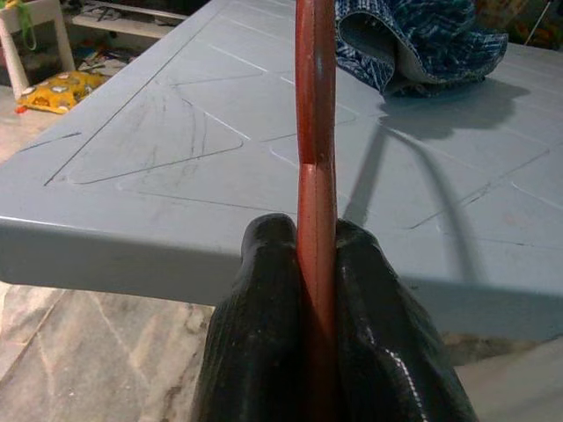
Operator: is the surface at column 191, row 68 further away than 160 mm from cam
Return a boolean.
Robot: true
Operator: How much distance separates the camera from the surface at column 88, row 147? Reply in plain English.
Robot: The depth is 228 mm.
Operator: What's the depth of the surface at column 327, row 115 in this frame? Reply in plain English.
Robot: Looks like 84 mm.
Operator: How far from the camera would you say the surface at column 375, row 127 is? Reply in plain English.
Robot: Its depth is about 313 mm.
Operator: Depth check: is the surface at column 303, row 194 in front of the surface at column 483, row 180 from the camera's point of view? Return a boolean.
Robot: true
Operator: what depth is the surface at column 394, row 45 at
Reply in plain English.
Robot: 312 mm or so.
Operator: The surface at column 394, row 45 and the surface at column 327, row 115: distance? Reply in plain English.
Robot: Looks like 273 mm.
